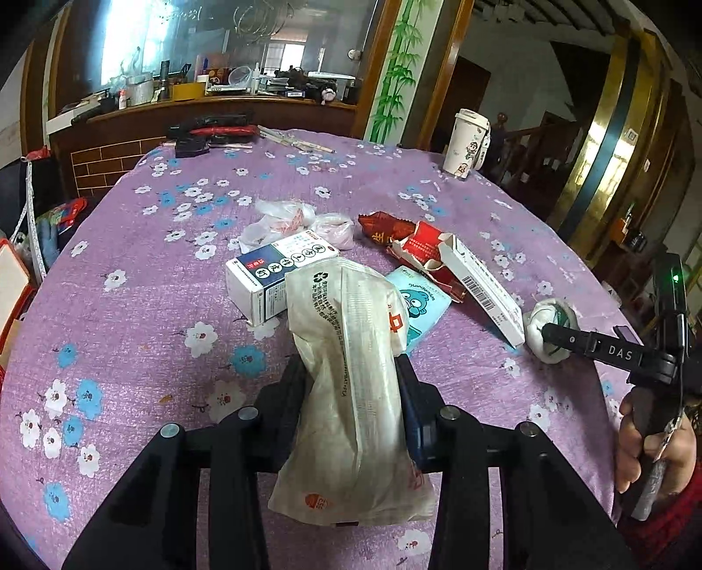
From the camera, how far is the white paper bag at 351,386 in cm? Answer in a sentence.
The white paper bag at 351,386 is at a depth of 8.9 cm.
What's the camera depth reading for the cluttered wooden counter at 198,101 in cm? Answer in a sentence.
From the viewpoint of this photo, the cluttered wooden counter at 198,101 is 53.3 cm away.
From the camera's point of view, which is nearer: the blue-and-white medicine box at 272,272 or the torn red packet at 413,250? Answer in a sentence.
Comparing how far the blue-and-white medicine box at 272,272 and the torn red packet at 413,250 are from the camera, the nearer is the blue-and-white medicine box.
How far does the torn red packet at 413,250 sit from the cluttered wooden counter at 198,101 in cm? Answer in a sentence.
distance from the cluttered wooden counter at 198,101 to the torn red packet at 413,250 is roughly 76.4 cm
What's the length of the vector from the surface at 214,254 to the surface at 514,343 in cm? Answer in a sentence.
The vector from the surface at 214,254 to the surface at 514,343 has a length of 27.9 cm.
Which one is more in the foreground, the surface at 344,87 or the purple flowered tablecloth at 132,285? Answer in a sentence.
Weighing the surface at 344,87 against the purple flowered tablecloth at 132,285 for camera distance, the nearer is the purple flowered tablecloth at 132,285.
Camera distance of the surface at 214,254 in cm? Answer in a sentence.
The camera's distance to the surface at 214,254 comes out to 21.4 cm.
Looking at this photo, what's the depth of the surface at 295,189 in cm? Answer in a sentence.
The distance between the lens and the surface at 295,189 is 33.7 cm.
